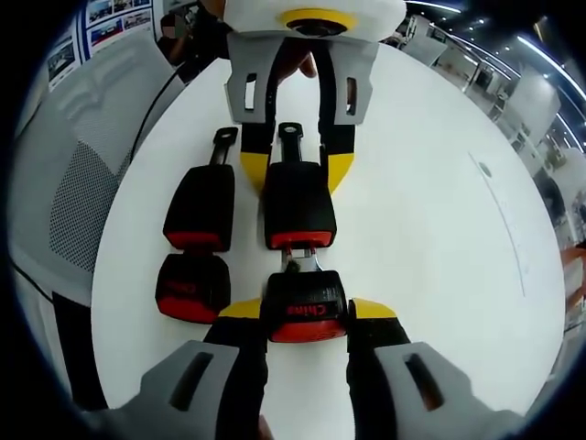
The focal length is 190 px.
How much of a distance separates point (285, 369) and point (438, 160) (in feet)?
1.00

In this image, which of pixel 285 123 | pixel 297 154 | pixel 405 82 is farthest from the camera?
pixel 405 82

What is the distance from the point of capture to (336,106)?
11.1 cm

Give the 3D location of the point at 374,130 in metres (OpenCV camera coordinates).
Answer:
(0.104, -0.120, 0.229)

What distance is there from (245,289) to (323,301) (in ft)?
0.19

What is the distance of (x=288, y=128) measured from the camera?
7.92 inches

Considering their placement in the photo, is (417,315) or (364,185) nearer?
(417,315)

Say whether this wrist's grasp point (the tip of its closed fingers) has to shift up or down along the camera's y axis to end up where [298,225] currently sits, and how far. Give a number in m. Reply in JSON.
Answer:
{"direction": "up", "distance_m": 0.058}

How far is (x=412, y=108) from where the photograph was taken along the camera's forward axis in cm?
27.6

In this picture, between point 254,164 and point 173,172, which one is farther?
point 173,172

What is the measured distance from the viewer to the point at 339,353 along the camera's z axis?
0.11 metres

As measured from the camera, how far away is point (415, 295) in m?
0.14

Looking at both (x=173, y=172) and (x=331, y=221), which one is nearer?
(x=331, y=221)

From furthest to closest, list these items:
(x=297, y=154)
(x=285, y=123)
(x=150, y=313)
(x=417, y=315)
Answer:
(x=285, y=123) > (x=297, y=154) > (x=417, y=315) > (x=150, y=313)

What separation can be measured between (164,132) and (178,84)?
0.16 metres

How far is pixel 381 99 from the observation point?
276 mm

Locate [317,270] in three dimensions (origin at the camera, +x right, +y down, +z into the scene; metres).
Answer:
(0.014, 0.036, 0.134)

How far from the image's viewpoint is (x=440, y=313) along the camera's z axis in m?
0.13

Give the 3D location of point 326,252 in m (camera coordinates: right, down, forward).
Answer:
(0.023, 0.026, 0.152)

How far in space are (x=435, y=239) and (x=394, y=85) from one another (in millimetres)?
365

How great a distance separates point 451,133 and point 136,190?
513mm

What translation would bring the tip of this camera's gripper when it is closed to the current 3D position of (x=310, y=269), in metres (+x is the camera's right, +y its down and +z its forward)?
(0.005, -0.026, 0.007)

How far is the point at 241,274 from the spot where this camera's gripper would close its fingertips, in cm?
5.2

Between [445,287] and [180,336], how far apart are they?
23.9 centimetres

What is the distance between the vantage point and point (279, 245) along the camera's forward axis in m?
0.14

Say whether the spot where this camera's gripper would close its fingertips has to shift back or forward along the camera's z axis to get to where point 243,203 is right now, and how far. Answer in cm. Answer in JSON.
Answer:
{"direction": "forward", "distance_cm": 4.1}

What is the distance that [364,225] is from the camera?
169mm
